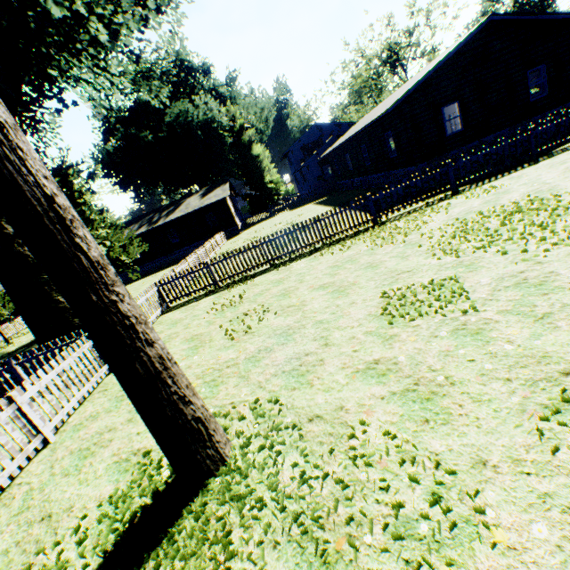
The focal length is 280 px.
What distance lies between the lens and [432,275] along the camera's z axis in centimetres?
610

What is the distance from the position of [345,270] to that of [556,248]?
457 cm

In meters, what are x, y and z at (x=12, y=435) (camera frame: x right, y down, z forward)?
(-5.04, 2.77, 5.27)

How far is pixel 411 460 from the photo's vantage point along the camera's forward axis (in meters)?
2.74

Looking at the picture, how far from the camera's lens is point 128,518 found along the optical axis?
11.0ft

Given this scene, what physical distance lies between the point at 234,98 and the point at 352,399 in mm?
60707

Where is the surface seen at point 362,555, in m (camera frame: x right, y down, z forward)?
(0.62, 2.16, 2.28)

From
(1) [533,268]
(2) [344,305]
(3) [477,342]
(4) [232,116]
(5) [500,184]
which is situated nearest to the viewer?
(3) [477,342]

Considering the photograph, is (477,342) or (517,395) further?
(477,342)

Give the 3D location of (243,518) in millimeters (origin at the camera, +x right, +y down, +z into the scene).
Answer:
(-410, 2312, 2818)

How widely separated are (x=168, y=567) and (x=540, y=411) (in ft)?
12.8

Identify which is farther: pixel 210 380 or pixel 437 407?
pixel 210 380

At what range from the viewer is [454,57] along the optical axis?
15477 mm

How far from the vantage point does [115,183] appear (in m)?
45.5

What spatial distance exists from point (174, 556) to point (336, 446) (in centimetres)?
192

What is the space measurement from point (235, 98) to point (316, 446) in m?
60.9

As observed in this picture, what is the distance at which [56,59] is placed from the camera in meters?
12.0

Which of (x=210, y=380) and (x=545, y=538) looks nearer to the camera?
(x=545, y=538)

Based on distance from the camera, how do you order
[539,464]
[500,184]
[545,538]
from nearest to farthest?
[545,538], [539,464], [500,184]

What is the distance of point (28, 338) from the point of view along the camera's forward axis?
22609 millimetres

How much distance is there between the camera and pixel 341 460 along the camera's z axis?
308 centimetres

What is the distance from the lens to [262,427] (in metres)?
3.97

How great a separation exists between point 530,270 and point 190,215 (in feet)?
107
